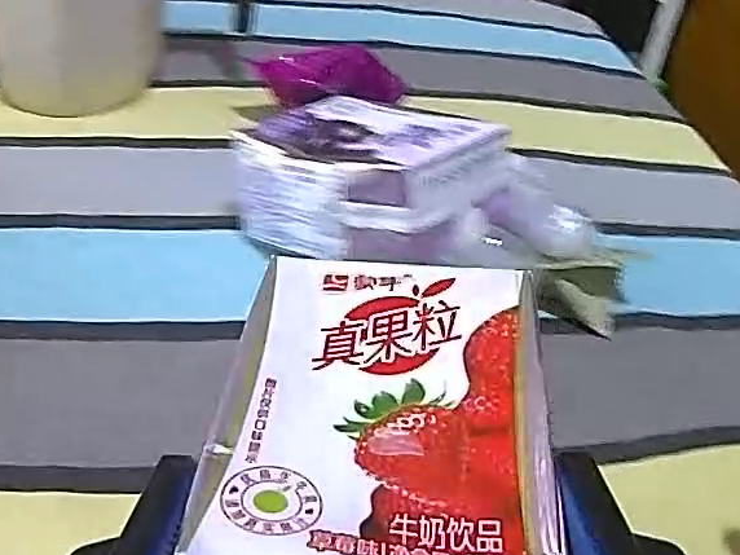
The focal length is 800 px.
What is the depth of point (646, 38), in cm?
115.2
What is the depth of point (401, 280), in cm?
14.4
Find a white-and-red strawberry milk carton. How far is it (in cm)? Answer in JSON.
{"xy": [370, 534], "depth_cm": 10.2}
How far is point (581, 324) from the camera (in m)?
0.254
